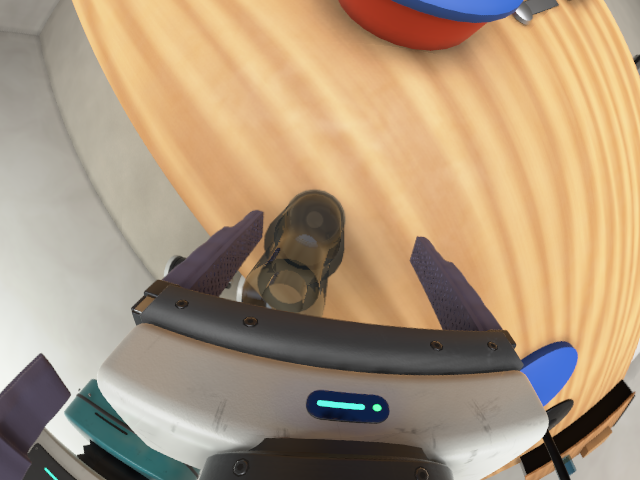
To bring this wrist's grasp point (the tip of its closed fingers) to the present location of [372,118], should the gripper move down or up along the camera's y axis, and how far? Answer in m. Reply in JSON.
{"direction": "up", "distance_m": 0.123}

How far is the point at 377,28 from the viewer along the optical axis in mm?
185

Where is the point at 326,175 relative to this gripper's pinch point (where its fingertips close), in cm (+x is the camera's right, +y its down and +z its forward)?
(-0.9, -6.6, 5.5)

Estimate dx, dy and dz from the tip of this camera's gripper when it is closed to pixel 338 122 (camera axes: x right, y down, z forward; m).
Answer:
(0.003, -0.119, 0.035)

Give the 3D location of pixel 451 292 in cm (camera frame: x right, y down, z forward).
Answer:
(7.5, 3.0, 12.8)

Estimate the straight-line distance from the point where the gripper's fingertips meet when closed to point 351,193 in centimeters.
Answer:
7.8

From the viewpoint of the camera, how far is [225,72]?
0.23m

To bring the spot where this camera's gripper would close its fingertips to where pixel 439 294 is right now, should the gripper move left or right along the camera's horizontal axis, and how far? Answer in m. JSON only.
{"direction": "right", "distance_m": 0.058}

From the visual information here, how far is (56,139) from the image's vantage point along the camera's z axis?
2.875 ft

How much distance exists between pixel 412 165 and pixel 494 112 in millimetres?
127

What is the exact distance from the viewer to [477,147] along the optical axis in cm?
23.4

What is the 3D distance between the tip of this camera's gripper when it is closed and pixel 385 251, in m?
0.10

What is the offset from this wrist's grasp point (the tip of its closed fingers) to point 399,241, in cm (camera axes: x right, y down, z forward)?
(7.5, 0.5, 7.3)

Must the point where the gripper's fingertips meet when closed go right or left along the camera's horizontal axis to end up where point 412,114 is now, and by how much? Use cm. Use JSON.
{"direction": "right", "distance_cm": 8.2}

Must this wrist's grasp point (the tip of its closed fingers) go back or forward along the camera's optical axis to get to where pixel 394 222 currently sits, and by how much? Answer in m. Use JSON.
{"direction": "forward", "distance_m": 0.066}

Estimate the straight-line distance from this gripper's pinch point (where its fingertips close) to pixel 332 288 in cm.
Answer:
11.9

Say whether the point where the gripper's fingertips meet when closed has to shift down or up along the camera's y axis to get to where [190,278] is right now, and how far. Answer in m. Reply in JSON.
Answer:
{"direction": "down", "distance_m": 0.020}

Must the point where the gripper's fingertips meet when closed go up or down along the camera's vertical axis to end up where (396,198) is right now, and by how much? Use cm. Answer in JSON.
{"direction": "up", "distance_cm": 4.2}

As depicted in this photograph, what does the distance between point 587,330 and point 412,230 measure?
1.760 ft

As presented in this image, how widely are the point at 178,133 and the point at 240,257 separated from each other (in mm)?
210
